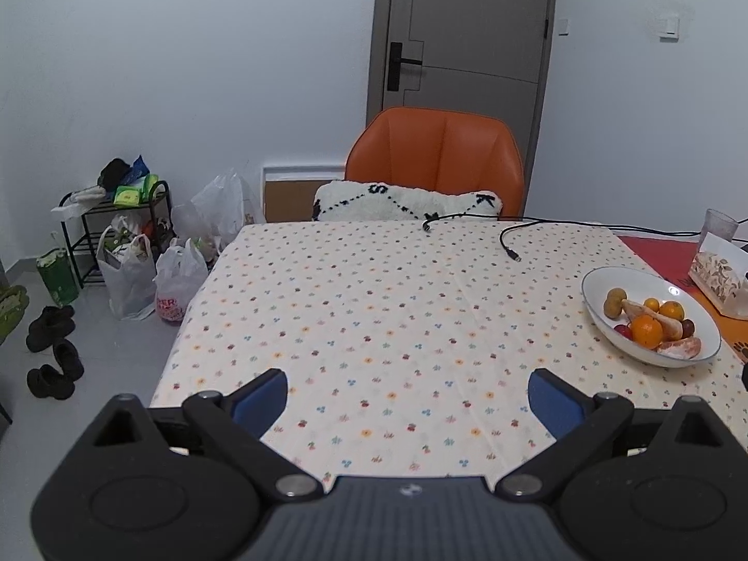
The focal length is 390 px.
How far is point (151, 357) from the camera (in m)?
1.31
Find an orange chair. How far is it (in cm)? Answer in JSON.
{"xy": [435, 164], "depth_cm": 103.9}
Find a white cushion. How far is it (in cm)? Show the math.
Pixel: (409, 202)
Edge pixels: (314, 200), (502, 204)
Apparent size = sqrt((502 - 314)^2 + (204 - 200)^2) = 188 px
Actual size ≈ 48.0 cm
Distance = focal length * actual size / apparent size = 390 * 48.0 / 188 = 99.6 cm
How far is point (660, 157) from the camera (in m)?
1.05
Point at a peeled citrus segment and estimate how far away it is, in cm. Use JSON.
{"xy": [681, 348], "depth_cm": 36.5}
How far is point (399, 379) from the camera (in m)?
0.35
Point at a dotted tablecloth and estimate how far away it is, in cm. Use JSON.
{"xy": [393, 308], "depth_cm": 44.4}
